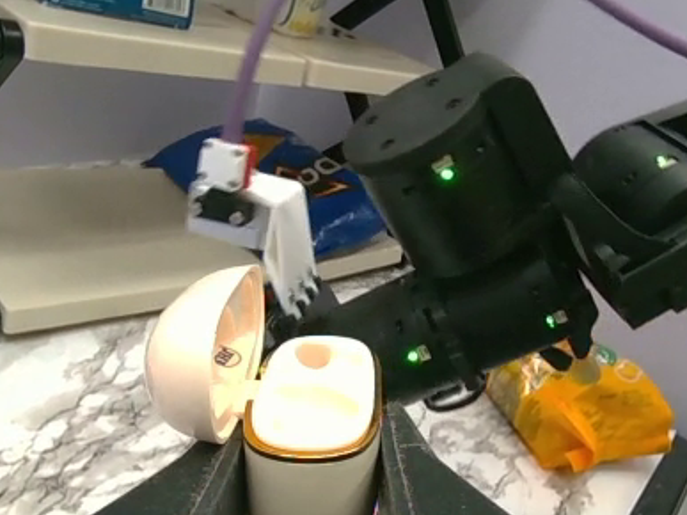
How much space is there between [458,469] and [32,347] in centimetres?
35.2

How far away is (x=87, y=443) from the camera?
0.461 meters

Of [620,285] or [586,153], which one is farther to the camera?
[586,153]

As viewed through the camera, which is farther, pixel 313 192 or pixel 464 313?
pixel 313 192

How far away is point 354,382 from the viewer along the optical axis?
0.409ft

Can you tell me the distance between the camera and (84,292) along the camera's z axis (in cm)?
56.6

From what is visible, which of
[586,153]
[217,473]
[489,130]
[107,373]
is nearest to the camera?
[217,473]

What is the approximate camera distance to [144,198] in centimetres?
76.1

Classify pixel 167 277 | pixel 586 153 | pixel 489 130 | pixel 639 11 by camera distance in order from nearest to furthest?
pixel 489 130 → pixel 586 153 → pixel 167 277 → pixel 639 11

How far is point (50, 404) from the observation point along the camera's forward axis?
482mm

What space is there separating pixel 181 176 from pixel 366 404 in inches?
29.24

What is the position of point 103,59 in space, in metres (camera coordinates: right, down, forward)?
(-0.156, -0.128, 0.468)

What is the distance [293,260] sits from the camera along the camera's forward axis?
32.1 centimetres

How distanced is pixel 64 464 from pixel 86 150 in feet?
1.572

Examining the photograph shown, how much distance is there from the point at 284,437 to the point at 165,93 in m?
0.826

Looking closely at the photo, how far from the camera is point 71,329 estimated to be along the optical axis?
56.4 cm

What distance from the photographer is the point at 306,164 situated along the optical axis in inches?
32.21

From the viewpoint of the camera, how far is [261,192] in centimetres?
30.8

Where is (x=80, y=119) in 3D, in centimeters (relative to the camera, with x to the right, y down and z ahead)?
(-29.6, -15.3, 80.3)

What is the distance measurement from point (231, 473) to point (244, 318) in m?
0.034

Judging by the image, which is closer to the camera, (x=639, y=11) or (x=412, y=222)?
(x=412, y=222)

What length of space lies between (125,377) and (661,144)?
410 millimetres

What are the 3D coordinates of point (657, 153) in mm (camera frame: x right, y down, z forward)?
(125, -41, 280)
